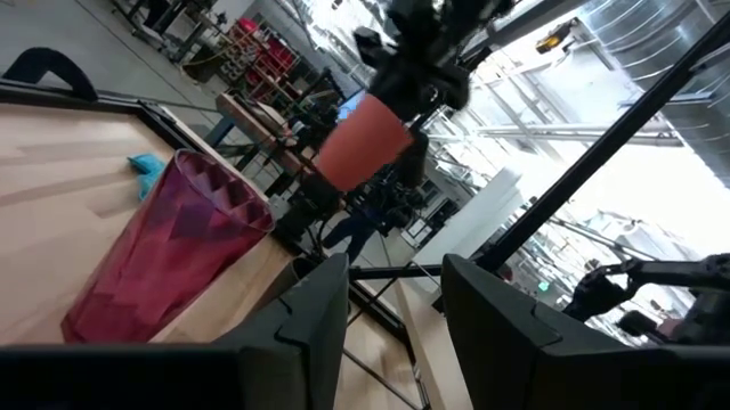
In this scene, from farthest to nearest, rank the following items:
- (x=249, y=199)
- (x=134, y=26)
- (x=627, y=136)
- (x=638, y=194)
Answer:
(x=134, y=26) > (x=638, y=194) > (x=627, y=136) > (x=249, y=199)

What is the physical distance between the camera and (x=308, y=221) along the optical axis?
2.500ft

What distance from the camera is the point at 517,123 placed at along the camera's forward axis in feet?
15.186

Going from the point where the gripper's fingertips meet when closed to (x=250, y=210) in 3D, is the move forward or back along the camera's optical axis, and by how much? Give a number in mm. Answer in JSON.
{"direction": "forward", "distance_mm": 209}

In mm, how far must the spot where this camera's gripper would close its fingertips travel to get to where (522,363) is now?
50

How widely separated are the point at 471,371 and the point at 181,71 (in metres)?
5.730

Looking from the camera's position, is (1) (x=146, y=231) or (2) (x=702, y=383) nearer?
(2) (x=702, y=383)

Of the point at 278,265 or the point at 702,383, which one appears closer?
the point at 702,383

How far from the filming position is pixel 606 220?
168.48 inches

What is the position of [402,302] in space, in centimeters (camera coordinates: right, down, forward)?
(4.5, 12.2, 47.8)

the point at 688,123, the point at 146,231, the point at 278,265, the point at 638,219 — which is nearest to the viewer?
the point at 146,231

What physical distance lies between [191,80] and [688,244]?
20.201 ft

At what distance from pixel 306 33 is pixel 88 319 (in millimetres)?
5246

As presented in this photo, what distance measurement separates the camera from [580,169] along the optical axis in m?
0.732

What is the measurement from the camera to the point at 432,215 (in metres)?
5.035

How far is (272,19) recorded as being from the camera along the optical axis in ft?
15.997

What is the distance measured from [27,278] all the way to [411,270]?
0.610 m

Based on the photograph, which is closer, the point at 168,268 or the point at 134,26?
the point at 168,268

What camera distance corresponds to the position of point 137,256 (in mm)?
253

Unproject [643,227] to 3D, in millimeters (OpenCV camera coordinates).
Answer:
(3030, 208, 4005)

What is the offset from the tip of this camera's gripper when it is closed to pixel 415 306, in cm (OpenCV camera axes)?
(5.3, 11.1, 37.6)

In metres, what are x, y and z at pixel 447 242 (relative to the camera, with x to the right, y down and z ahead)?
(0.978, 0.412, 4.507)

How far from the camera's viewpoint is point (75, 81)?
0.539 m

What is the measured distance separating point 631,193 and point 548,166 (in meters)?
0.945

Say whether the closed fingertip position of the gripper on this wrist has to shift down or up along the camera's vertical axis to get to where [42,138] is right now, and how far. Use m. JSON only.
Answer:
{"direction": "up", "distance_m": 0.101}

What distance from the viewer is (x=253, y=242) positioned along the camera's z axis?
277 mm

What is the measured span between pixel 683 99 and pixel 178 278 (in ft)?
9.261
